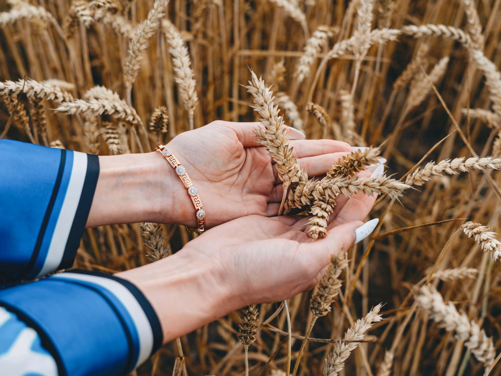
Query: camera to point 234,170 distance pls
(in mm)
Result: 406 millimeters
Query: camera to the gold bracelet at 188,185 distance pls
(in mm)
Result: 378 millimeters
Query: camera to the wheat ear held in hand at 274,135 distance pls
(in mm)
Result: 311 millimeters
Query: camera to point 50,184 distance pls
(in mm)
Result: 334 millimeters
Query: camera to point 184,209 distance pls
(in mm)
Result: 390 millimeters
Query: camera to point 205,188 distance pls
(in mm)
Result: 393 millimeters
